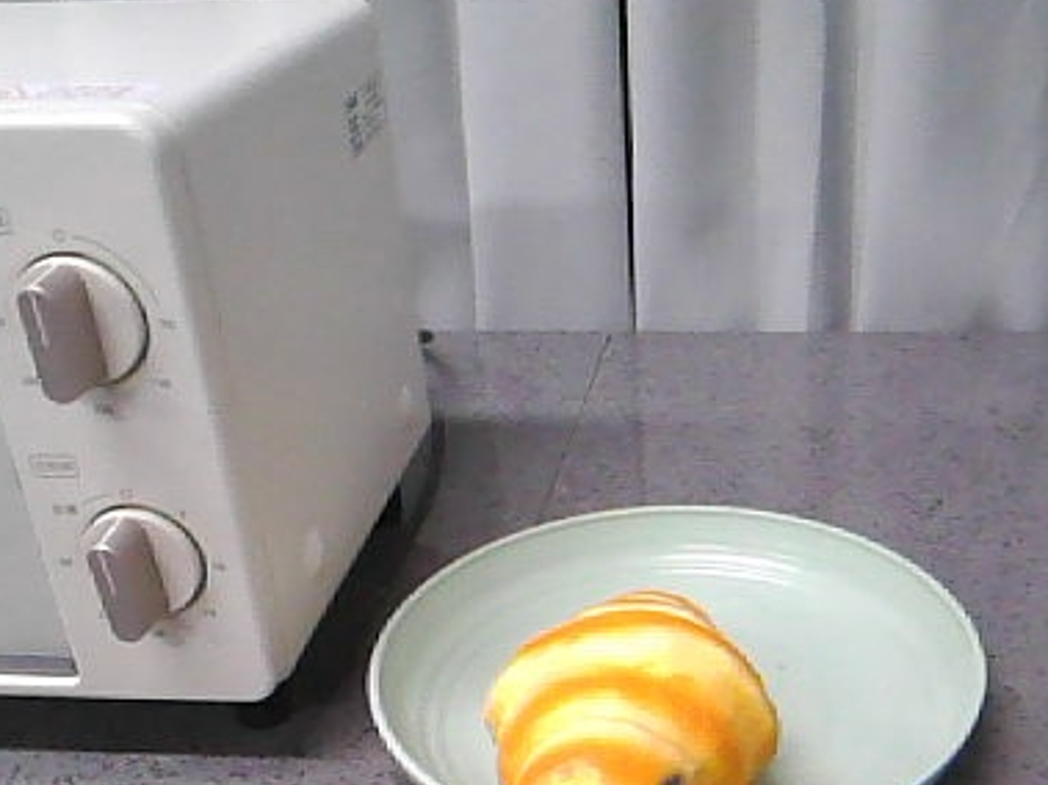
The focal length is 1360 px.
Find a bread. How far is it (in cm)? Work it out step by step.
Location: (623, 697)
Opposite edges: (498, 769), (755, 674)
Size in pixels = sqrt((755 - 498)^2 + (769 - 674)^2) = 274 px
Actual size: about 7.4 cm
Depth = focal length * actual size / size in pixels = 1360 * 7.4 / 274 = 36.7 cm
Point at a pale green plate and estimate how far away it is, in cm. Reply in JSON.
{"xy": [864, 648], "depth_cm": 46.7}
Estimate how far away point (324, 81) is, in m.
0.451
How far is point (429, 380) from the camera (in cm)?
72.0
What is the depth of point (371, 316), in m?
0.502
